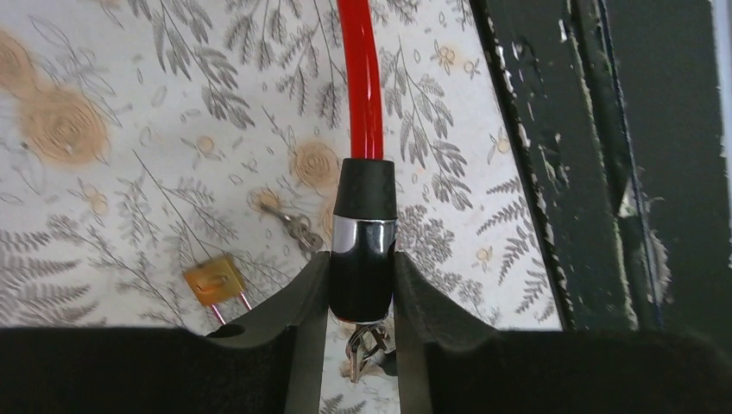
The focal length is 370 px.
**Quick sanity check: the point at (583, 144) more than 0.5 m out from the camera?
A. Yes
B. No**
B.

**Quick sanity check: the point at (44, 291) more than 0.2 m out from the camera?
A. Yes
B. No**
A.

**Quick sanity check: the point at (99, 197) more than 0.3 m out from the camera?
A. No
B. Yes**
A.

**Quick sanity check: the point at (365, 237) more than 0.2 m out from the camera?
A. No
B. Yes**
A.

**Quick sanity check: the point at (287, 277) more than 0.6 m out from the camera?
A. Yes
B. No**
B.

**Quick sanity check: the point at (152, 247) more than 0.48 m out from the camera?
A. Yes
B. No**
B.

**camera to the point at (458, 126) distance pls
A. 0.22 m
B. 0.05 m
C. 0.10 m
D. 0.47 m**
A.

